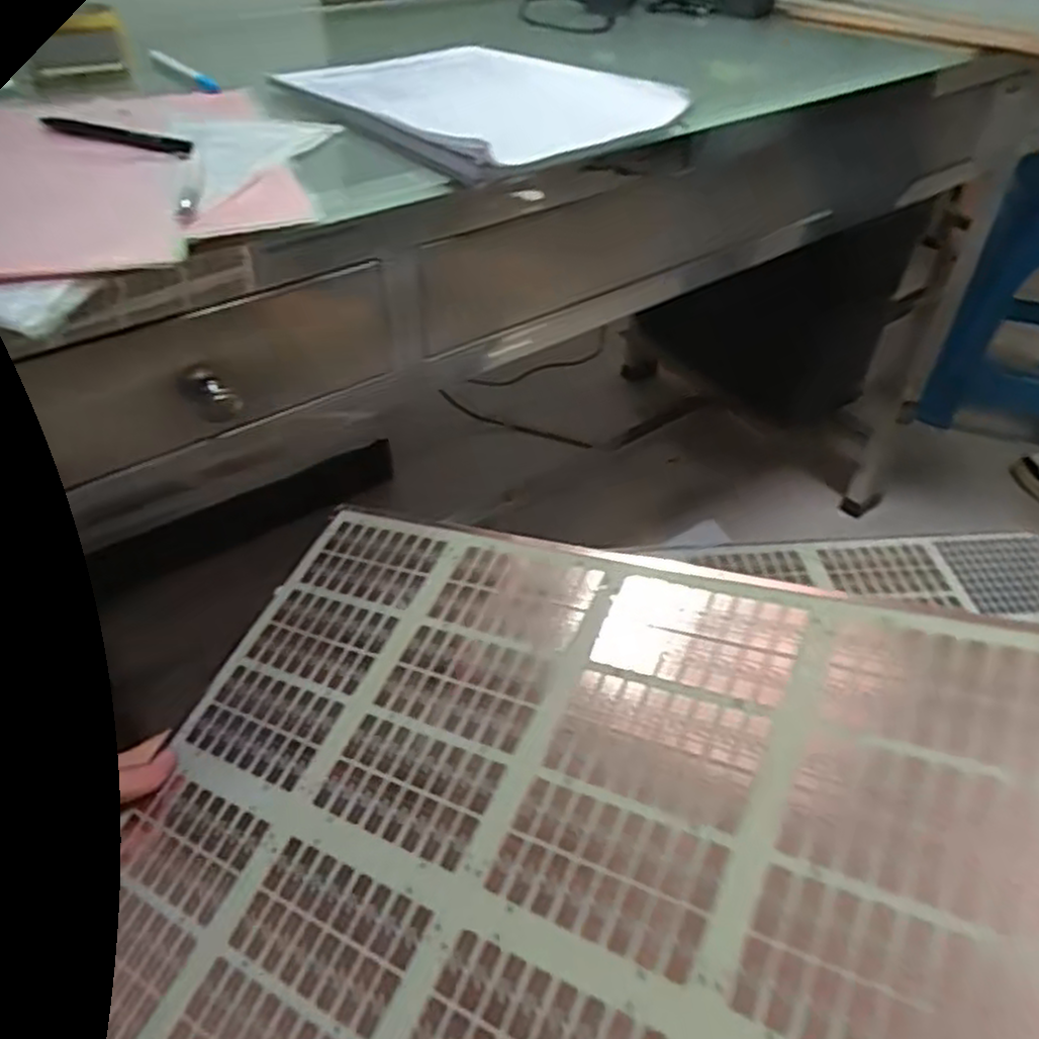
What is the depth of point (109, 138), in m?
0.52
